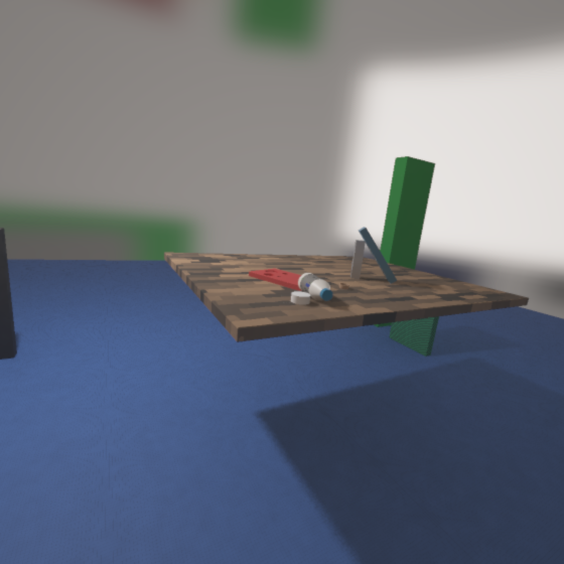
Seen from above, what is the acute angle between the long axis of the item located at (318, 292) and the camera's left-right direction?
72°.
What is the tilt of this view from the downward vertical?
77°.
